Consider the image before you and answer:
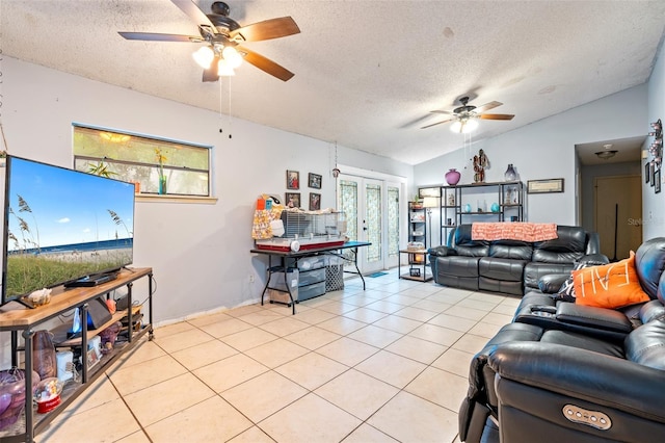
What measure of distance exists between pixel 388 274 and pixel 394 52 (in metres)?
4.22

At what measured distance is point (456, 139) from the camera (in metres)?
5.95

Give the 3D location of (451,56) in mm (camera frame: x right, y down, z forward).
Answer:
(1196, -1656, 3002)

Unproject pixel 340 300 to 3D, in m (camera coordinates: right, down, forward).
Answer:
(0.11, 1.12, 4.27)

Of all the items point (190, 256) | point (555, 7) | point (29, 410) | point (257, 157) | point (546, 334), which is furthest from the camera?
point (257, 157)

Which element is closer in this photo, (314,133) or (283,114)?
(283,114)

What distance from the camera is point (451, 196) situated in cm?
660

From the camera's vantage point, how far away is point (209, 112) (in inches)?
143

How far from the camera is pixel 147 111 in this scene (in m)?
3.13

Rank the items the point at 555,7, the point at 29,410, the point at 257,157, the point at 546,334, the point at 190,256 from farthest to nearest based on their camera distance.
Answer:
the point at 257,157 → the point at 190,256 → the point at 555,7 → the point at 546,334 → the point at 29,410

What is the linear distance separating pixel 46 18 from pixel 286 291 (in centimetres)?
332

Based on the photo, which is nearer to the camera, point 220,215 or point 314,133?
point 220,215

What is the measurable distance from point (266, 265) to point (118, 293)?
1758 mm

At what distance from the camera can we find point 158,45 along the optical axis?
248cm

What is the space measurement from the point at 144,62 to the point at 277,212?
6.65ft

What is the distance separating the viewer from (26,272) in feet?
5.38

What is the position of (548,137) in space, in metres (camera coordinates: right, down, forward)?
(3.91, -1.52, 5.41)

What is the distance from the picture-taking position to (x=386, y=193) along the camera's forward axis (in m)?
6.50

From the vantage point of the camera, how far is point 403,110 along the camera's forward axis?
425 centimetres

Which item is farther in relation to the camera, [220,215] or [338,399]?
[220,215]

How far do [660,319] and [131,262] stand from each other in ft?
12.4

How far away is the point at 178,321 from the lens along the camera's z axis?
335 cm

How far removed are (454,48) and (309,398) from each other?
3246mm
